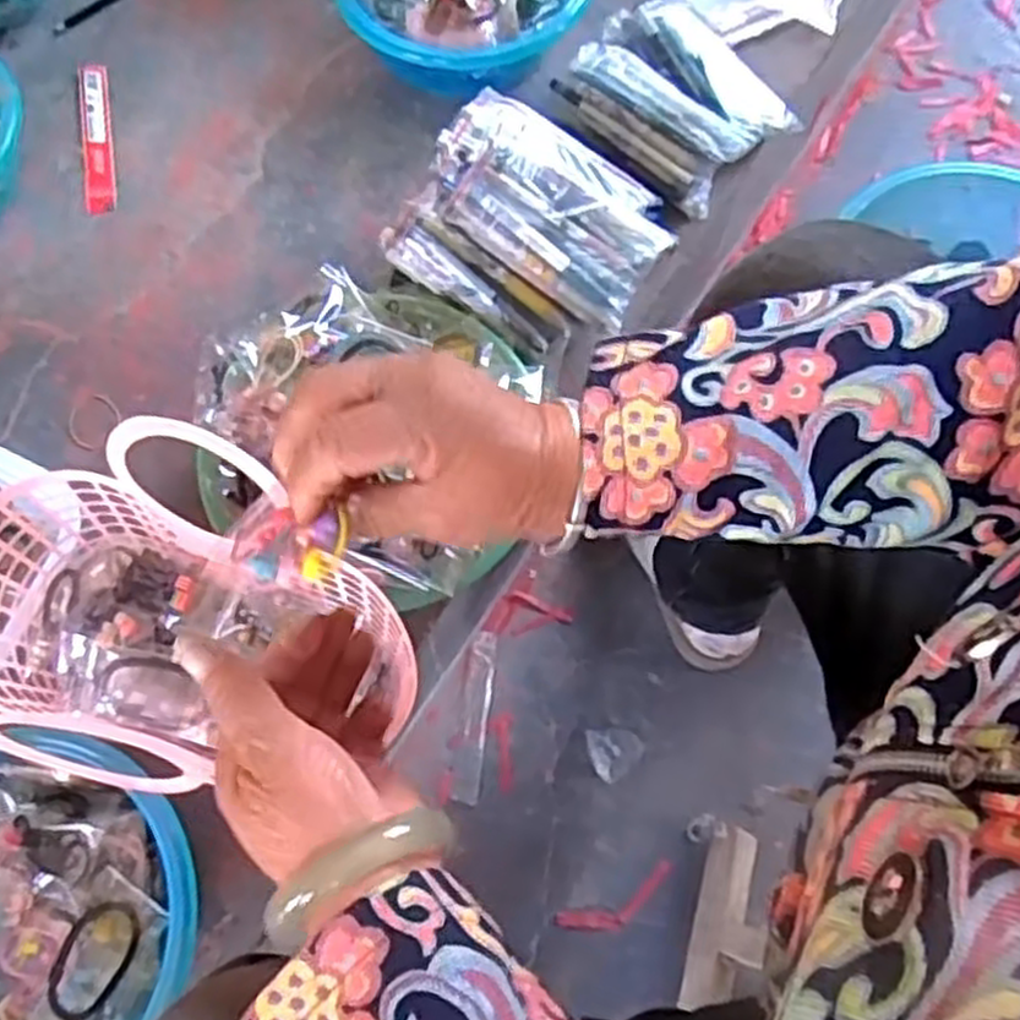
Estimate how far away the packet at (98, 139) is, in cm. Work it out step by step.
Edge pixels: (93, 64), (102, 215)
Actual span ≈ 13.9 cm
Apparent span = √((102 − 93)² + (215 − 64)²) = 151 px
Focal length ≈ 920 px
Depth = focal length × actual span ÷ apparent span = 920 × 13.9 ÷ 151 = 84.7 cm
